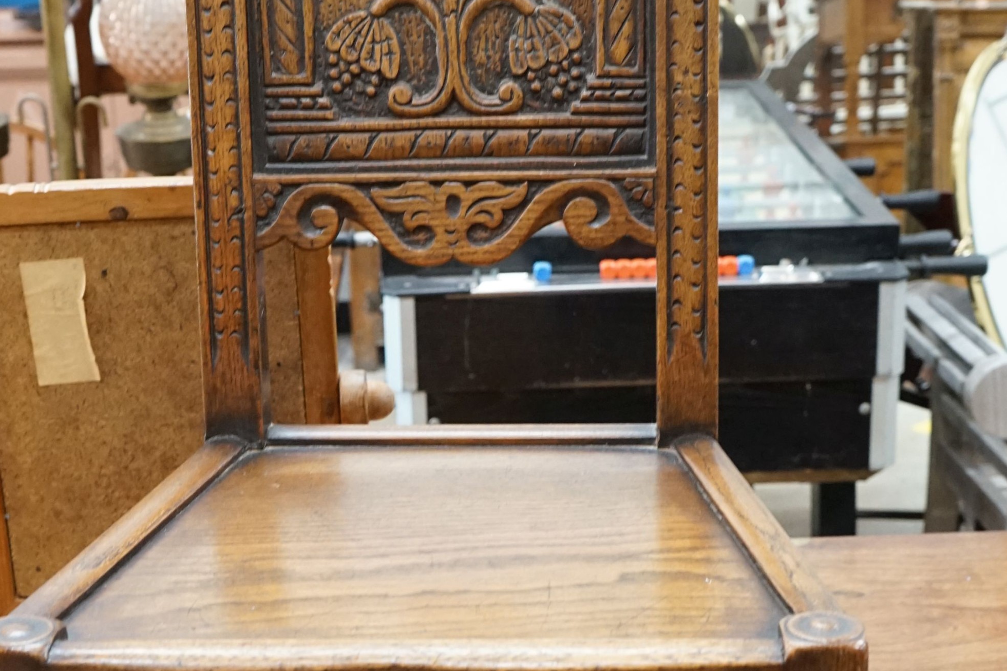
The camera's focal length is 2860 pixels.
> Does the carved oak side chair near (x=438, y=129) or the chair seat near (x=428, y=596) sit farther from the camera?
The carved oak side chair
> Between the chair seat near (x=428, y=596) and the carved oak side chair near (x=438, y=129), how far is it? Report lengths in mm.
389 mm
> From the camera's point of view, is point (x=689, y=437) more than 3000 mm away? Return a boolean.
False
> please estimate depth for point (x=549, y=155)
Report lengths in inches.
70.6 in
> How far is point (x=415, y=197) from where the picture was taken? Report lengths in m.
1.793 m
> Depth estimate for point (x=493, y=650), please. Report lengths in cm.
144.6 cm
